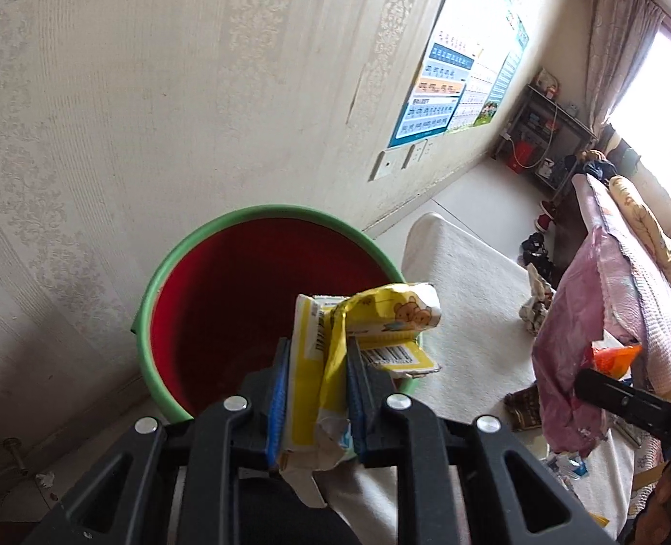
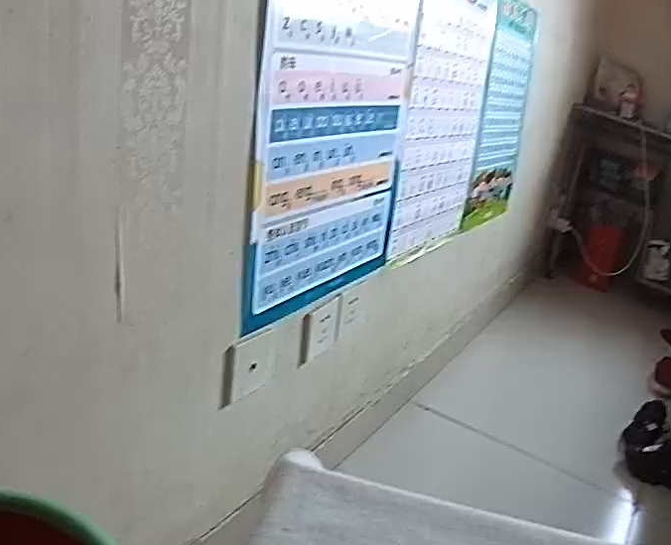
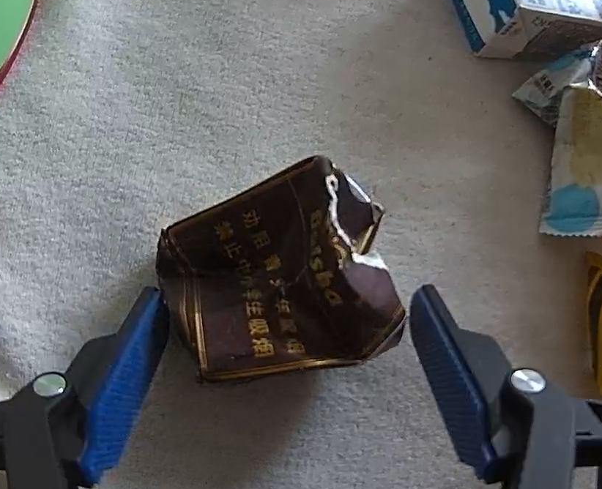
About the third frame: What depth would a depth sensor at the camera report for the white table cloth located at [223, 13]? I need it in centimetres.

about 15.0 centimeters

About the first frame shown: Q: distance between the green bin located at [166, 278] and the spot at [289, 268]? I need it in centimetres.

about 14.4 centimeters

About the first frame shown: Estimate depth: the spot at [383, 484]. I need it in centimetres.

about 18.8 centimeters

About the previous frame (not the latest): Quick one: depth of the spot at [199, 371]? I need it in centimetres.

about 71.1 centimeters

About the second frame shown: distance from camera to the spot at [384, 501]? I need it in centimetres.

about 43.7 centimeters

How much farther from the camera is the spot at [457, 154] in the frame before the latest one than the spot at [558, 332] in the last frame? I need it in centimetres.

109.3 centimeters

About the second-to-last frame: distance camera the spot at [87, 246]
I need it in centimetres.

about 51.5 centimeters

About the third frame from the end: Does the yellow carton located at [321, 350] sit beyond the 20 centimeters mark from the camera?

nope

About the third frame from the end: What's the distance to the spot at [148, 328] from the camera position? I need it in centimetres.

about 19.7 centimeters

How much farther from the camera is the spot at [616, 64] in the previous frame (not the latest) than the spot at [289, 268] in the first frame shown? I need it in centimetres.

209.9 centimeters

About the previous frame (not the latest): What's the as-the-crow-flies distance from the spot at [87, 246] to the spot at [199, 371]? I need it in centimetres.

about 25.1 centimeters

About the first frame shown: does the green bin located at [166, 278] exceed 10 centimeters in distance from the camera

yep

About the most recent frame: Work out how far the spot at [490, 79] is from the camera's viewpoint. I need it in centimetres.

about 17.3 centimeters

